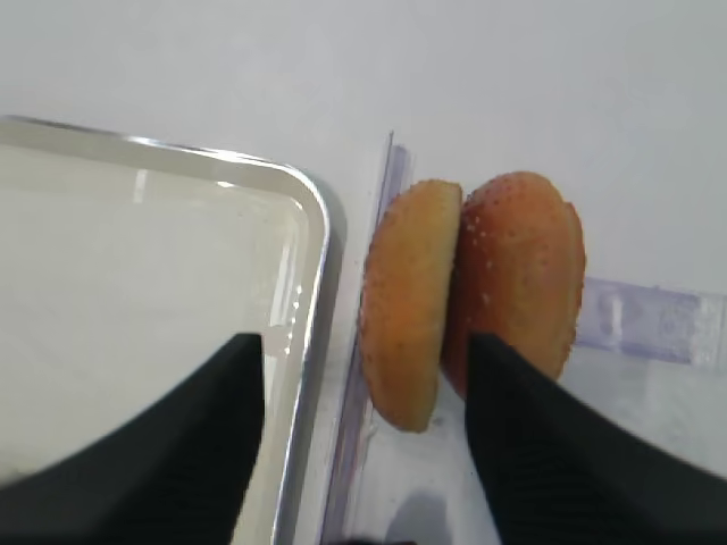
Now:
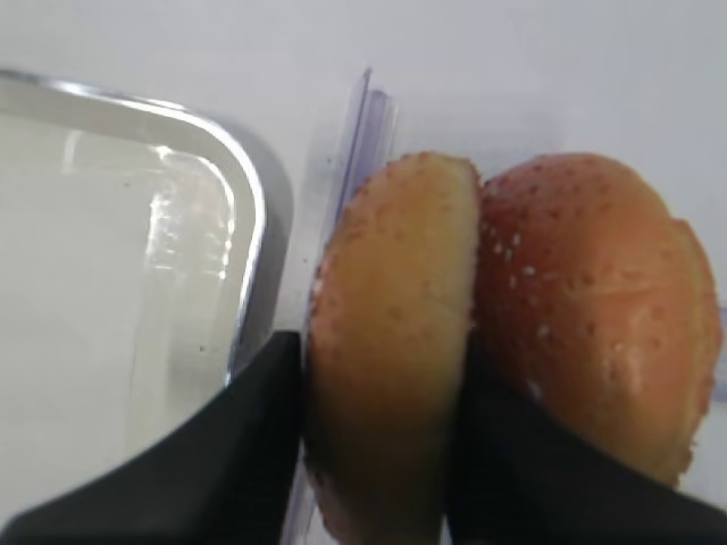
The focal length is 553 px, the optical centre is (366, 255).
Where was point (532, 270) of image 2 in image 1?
[484, 234]
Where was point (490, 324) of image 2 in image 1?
[463, 263]
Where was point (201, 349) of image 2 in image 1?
[290, 323]
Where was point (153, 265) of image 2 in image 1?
[258, 268]
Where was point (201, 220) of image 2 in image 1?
[288, 237]
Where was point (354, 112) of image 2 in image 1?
[385, 162]
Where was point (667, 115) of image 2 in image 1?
[601, 148]
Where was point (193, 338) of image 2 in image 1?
[285, 316]
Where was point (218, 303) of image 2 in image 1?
[300, 292]
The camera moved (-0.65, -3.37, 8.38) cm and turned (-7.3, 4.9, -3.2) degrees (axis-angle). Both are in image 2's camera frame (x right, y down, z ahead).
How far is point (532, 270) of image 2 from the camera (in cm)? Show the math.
In image 1: (484, 234)
Lens distortion: small
Corrected for the turn = (484, 234) rotated by (7.3, -4.9, 3.2) degrees = (439, 169)
Shift in y = 169 - 270 = -101 px
Pixels from centre = 169 - 255 = -86 px
Depth = (focal length * move down - pixels from centre * move ahead) / shift = (553 * (-3.37) - (-86) * 8.38) / (-101) = (-1863.61 - (-720.68)) / (-101) = -1142.93 / (-101) = 11.3 cm
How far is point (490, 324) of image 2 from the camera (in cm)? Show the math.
In image 1: (463, 263)
Lens distortion: small
Corrected for the turn = (463, 263) rotated by (7.3, -4.9, 3.2) degrees = (417, 197)
Shift in y = 197 - 324 = -127 px
Pixels from centre = 197 - 255 = -58 px
Depth = (focal length * move down - pixels from centre * move ahead) / shift = (553 * (-3.37) - (-58) * 8.38) / (-127) = (-1863.61 - (-486.04)) / (-127) = -1377.57 / (-127) = 10.8 cm
